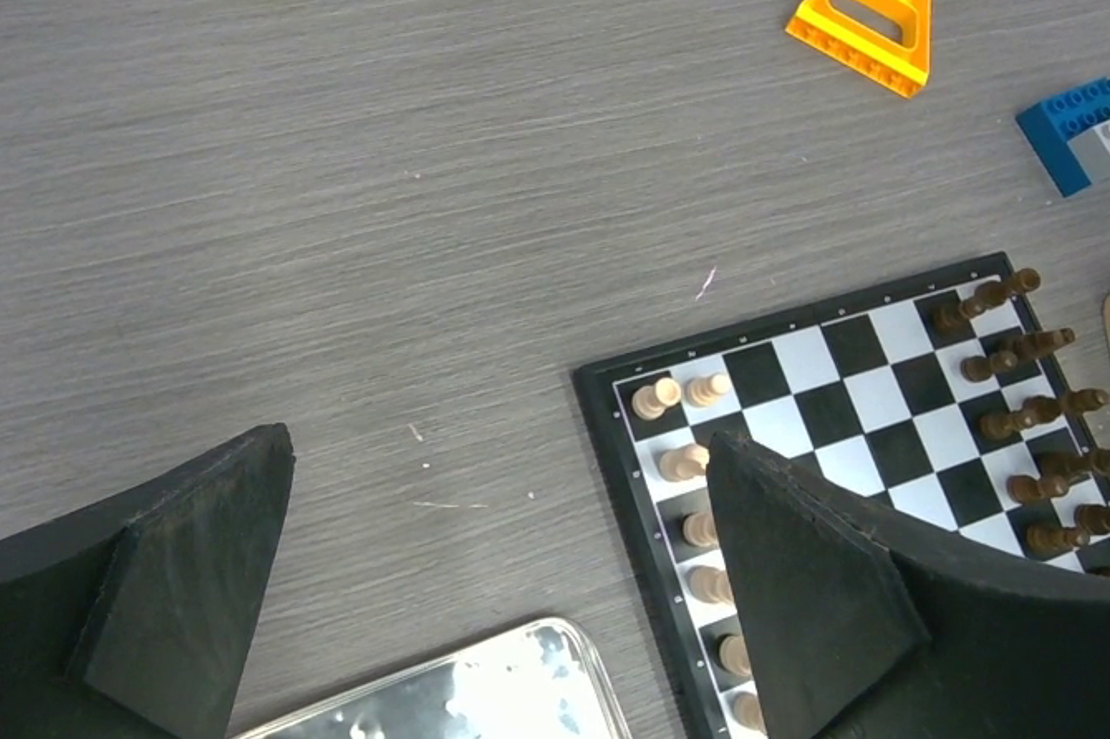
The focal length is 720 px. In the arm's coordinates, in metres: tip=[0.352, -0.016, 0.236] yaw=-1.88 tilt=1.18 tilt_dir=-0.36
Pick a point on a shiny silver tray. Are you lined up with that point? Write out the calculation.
Shiny silver tray: pixel (512, 696)
Spot straight below the gripper: (443, 525)
Error right in the image ≈ 0.034 m
Error up in the image ≈ -0.080 m
Image right, in the arm's axes = (cos(yaw), sin(yaw)) = (cos(-1.88), sin(-1.88)) = (-0.304, -0.953)
Image up, in the arm's axes = (-sin(yaw), cos(yaw)) = (0.953, -0.304)
Move = error right × image right + error up × image up = 0.034 × (-0.304, -0.953) + (-0.080) × (0.953, -0.304) = (-0.087, -0.008) m
Target = tip + move = (0.352, -0.016) + (-0.087, -0.008) = (0.265, -0.024) m
Distance to move = √((-0.087)² + (-0.008)²) = 0.087 m
Lined up (within 0.02 m)? 0.087 ≥ 0.02, so no
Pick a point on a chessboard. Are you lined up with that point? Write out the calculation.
Chessboard: pixel (849, 393)
Spot straight below the gripper: (443, 525)
Error right in the image ≈ 0.220 m
Error up in the image ≈ 0.071 m
Image right, in the arm's axes = (cos(yaw), sin(yaw)) = (cos(-1.88), sin(-1.88)) = (-0.304, -0.953)
Image up, in the arm's axes = (-sin(yaw), cos(yaw)) = (0.953, -0.304)
Move = error right × image right + error up × image up = 0.220 × (-0.304, -0.953) + 0.071 × (0.953, -0.304) = (0.001, -0.231) m
Target = tip + move = (0.352, -0.016) + (0.001, -0.231) = (0.353, -0.247) m
Distance to move = √(0.001² + (-0.231)²) = 0.231 m
Lined up (within 0.02 m)? 0.231 ≥ 0.02, so no
